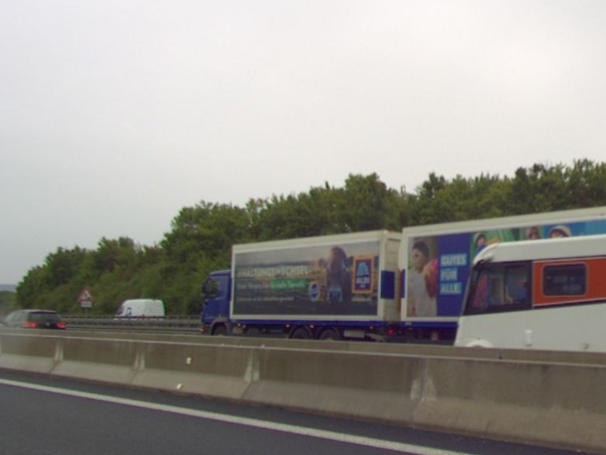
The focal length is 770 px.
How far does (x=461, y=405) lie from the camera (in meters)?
8.29

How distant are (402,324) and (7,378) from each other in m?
9.59

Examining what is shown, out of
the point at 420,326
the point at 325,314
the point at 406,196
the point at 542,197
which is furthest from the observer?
the point at 406,196

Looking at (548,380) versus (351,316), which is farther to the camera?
(351,316)

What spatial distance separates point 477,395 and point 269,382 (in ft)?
12.7

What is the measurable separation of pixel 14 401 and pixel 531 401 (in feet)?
28.7

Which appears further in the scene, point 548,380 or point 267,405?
point 267,405

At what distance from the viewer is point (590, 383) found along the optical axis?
7.10 m

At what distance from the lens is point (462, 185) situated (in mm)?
67704

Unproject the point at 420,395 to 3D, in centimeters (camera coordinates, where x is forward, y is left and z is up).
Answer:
(886, -137, -190)

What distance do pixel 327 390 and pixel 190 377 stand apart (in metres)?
3.45

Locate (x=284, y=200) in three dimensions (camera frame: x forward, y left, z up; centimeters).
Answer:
(8173, 160, 267)

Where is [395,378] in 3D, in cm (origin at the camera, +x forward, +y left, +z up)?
(929, -112, -179)

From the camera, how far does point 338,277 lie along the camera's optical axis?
2369 centimetres

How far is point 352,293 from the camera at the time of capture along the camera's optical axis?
75.8 ft

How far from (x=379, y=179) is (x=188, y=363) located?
67184 millimetres

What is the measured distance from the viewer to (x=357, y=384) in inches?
384

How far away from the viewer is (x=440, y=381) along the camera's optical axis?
340 inches

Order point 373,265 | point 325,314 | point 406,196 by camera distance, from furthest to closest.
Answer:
point 406,196, point 325,314, point 373,265

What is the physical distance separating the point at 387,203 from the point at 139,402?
58.8 metres

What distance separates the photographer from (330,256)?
24098 mm

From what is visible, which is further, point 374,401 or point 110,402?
point 110,402

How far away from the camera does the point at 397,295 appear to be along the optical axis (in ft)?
70.8
